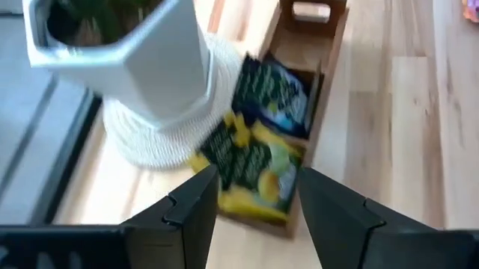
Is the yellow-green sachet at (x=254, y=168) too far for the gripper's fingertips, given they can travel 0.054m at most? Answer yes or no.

Yes.

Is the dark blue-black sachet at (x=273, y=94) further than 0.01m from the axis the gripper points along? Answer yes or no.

Yes.

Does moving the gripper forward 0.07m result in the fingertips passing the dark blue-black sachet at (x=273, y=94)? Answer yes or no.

No.

